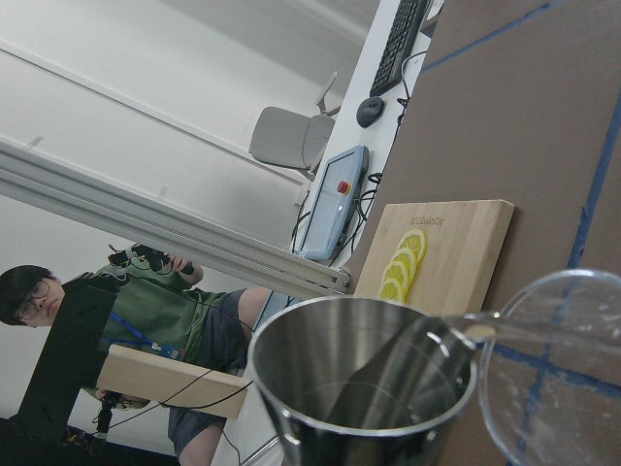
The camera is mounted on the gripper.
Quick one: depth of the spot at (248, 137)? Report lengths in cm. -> The camera is 266.9 centimetres from the spot at (248, 137).
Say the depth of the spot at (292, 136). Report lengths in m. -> That's 2.207 metres.
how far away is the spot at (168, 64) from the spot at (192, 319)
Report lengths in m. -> Close to 1.575 metres.
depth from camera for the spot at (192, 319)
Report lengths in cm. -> Its depth is about 164.8 centimetres.
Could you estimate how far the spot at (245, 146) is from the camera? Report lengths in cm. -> It's roughly 265.8 centimetres from the lens.
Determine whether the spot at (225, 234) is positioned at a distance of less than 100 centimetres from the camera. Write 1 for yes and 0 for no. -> 1
